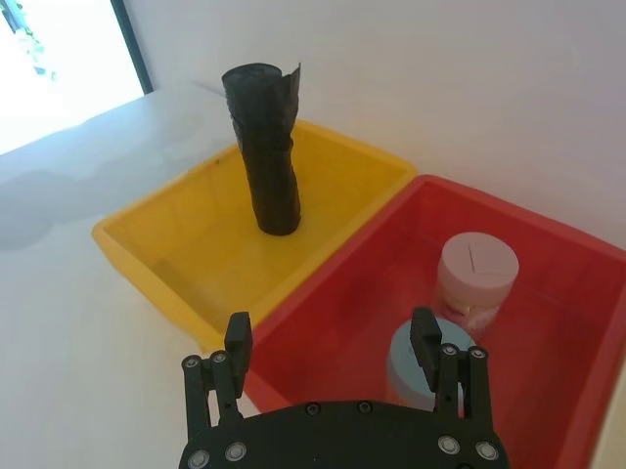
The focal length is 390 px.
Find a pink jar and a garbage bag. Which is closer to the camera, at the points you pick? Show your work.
Pink jar: at (479, 266), depth ≈ 24.7 cm
Garbage bag: at (261, 97), depth ≈ 27.7 cm
Comparison: 24.7 < 27.7
Closer: pink jar
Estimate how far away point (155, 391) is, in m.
0.293
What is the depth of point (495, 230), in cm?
31.7
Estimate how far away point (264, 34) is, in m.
0.477
